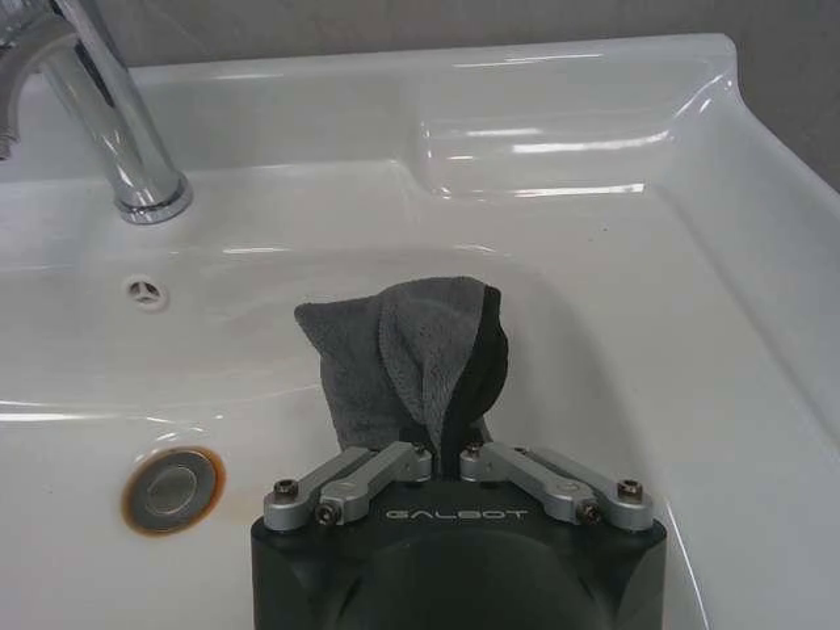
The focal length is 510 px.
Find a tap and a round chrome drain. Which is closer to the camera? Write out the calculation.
Tap: pixel (62, 40), depth ≈ 24.9 cm
Round chrome drain: pixel (176, 486), depth ≈ 34.5 cm
Depths: 24.9 < 34.5
Answer: tap
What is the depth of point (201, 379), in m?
0.357
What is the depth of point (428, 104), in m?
0.347
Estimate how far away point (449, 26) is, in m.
0.342
